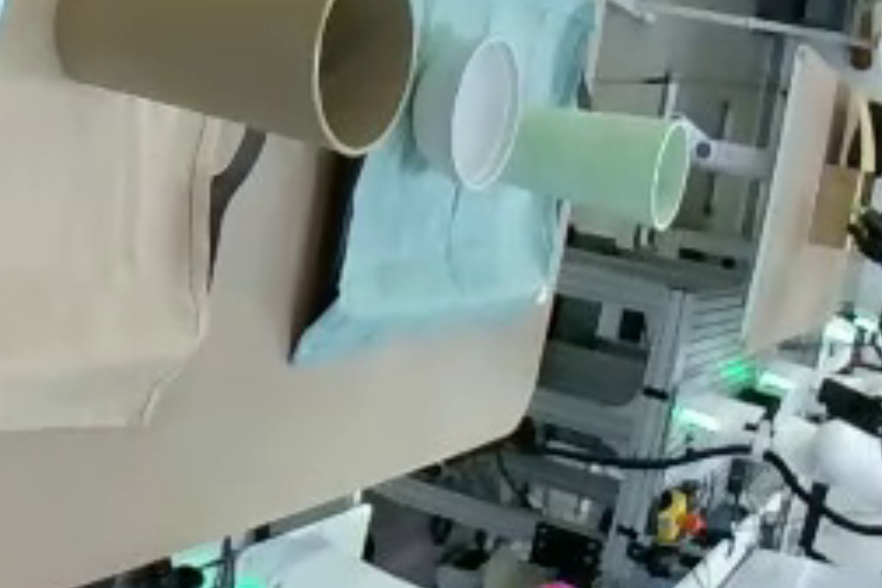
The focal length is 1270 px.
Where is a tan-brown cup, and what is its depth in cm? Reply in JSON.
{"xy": [292, 43], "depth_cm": 51.6}
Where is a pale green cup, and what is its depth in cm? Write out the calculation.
Location: (621, 166)
Endpoints: (522, 130), (686, 181)
Size in the image = √((686 - 522)² + (181 - 130)²) = 172 px
True size ≈ 13.8 cm
Distance from the camera = focal length · true size / size in the image = 1270 · 13.8 / 172 = 101.9 cm
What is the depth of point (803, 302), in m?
2.686
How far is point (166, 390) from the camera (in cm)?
75.6
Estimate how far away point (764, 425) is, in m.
2.548
